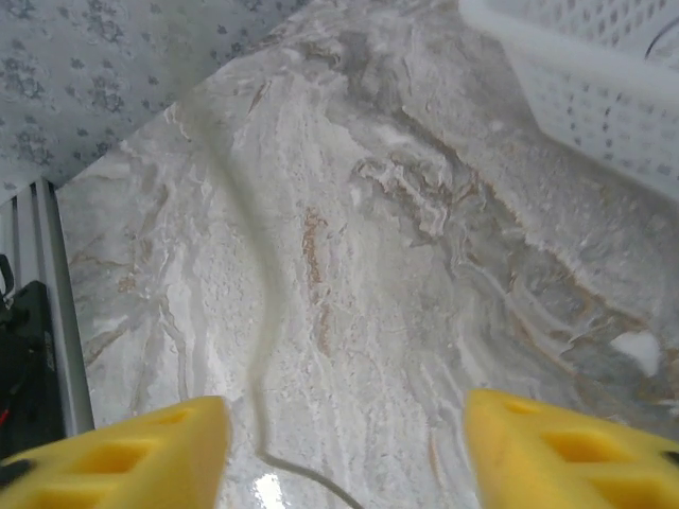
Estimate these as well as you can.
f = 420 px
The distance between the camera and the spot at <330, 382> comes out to 0.24 m.
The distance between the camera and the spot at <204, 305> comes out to 0.31 m.
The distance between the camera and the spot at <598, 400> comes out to 0.19 m.
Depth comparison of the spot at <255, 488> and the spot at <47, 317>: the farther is the spot at <47, 317>.
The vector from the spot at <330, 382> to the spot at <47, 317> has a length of 0.29 m.
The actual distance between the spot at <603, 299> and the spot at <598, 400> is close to 0.05 m.
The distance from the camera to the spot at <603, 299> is 0.21 m.
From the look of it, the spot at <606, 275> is 0.22 m from the camera.
